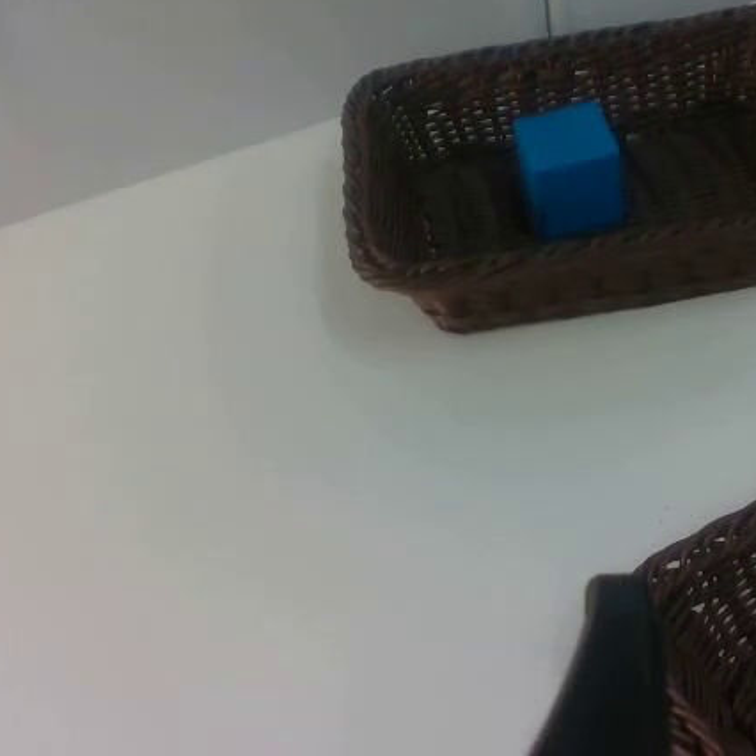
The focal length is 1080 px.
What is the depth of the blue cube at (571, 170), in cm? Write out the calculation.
Actual size ≈ 5.3 cm
Edges: (525, 180), (620, 161)
Size in pixels = √((620 − 525)² + (180 − 161)²) = 97 px
Distance from the camera = focal length × actual size ÷ size in pixels = 1080 × 5.3 ÷ 97 = 59.0 cm
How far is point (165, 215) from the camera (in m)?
0.698
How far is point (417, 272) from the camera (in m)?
0.535
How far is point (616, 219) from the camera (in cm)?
61.8
